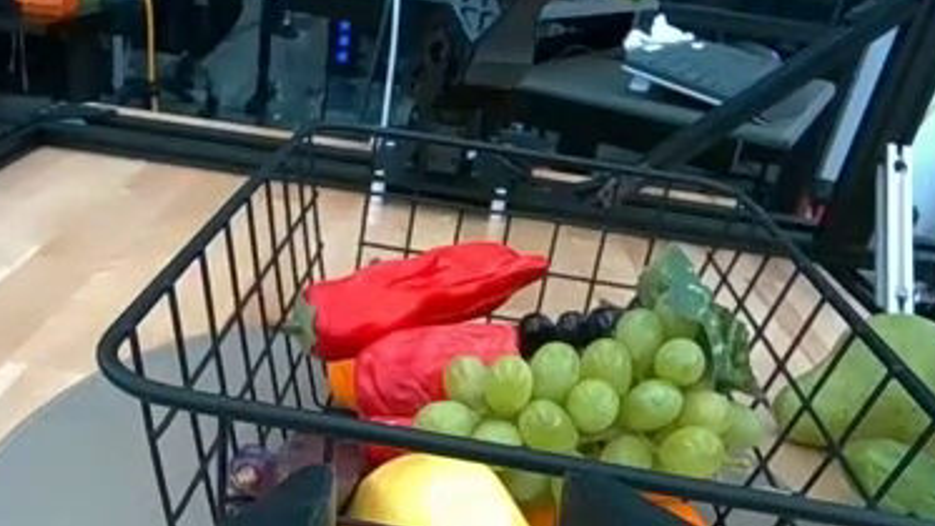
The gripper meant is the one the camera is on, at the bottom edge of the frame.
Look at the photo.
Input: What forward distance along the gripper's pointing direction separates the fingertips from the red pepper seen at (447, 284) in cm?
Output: About 27.1 cm.
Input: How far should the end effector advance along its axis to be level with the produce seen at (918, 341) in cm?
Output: About 30.1 cm.
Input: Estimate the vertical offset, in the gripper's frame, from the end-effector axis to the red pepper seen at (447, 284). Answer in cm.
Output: The gripper should go 3.9 cm down.
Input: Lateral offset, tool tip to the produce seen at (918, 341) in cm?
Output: Around 26.9 cm right.
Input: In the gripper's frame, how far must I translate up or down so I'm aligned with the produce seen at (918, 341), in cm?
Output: You'd move 7.6 cm down.
